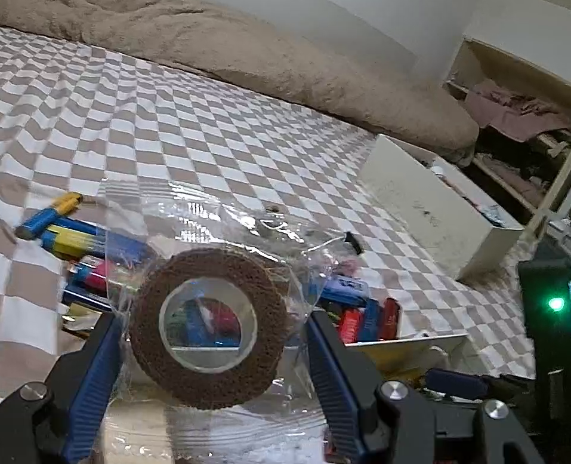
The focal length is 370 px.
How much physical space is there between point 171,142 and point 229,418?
47.4cm

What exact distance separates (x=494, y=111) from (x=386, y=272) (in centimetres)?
136.2

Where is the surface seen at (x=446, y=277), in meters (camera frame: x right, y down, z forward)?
(0.274, 0.076, 0.572)

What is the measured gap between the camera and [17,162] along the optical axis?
0.977 feet

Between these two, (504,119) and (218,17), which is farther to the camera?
(504,119)

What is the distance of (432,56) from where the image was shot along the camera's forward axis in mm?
1559

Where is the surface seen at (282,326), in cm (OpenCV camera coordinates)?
(0.0, 2.8, 10.6)

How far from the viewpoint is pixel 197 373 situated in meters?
0.093

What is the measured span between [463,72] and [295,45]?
1.082 m

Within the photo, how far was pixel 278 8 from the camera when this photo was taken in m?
1.207

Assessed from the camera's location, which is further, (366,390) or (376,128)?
(376,128)

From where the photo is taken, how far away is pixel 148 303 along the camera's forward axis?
98mm

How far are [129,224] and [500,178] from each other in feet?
5.444

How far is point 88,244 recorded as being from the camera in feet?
0.822

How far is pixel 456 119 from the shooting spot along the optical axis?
137.3cm

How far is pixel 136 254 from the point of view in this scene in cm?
10.6

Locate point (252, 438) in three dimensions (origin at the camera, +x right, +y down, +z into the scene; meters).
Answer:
(-0.008, 0.068, 0.108)

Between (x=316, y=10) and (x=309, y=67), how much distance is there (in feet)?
1.312

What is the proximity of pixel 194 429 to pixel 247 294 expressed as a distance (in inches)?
1.85

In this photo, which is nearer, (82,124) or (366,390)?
(366,390)

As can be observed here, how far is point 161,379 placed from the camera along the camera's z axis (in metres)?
0.091

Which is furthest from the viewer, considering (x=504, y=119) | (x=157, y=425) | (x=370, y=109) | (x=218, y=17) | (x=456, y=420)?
(x=504, y=119)

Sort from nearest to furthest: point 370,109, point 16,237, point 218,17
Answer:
point 16,237 < point 218,17 < point 370,109
